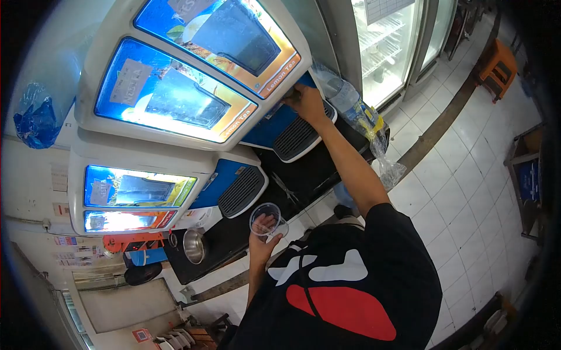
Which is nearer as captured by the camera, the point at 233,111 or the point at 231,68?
the point at 231,68

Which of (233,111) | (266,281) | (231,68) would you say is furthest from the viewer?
(266,281)

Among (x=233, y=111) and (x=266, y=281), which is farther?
(x=266, y=281)

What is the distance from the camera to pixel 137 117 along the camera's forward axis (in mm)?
182

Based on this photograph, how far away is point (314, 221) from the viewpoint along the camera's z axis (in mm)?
1410

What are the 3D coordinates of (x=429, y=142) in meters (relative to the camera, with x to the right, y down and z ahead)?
(1.266, -0.255, 1.087)

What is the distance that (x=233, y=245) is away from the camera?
0.832 meters

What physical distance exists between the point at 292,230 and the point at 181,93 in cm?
138.3

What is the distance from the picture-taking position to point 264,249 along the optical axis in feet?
1.430

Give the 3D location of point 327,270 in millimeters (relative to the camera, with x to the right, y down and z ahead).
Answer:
(101, 200, 322)

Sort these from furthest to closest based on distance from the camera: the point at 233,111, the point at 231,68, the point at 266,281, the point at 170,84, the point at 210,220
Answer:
1. the point at 210,220
2. the point at 266,281
3. the point at 233,111
4. the point at 231,68
5. the point at 170,84

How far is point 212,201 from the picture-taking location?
2.478 ft

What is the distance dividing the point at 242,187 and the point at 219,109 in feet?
1.545

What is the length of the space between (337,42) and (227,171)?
58.1 centimetres

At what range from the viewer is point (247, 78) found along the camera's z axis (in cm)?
25.1

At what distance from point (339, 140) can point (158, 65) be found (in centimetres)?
36.6

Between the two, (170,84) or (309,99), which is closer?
(170,84)

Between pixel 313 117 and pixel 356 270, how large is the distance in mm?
336

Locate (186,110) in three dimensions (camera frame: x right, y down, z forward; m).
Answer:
(-0.135, -0.093, 0.232)

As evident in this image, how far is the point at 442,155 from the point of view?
1020 millimetres

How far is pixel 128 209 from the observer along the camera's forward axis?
0.285m

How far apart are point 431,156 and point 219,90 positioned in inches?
61.89

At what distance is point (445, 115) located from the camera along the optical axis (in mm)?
1007
